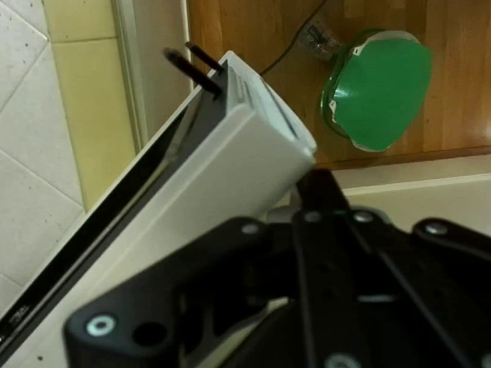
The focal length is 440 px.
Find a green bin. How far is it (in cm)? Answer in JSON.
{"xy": [381, 92], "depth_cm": 104.9}
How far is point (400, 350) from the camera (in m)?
0.082
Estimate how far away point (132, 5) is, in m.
0.375
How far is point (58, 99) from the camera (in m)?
0.389
